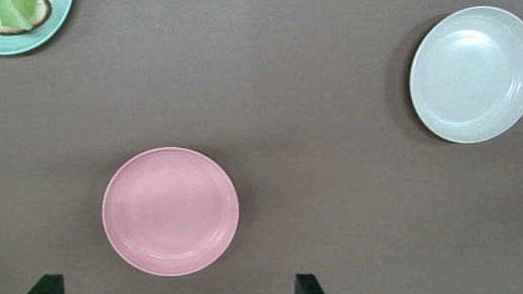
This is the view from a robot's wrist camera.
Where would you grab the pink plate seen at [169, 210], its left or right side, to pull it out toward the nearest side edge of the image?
left

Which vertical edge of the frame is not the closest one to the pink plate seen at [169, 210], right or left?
right

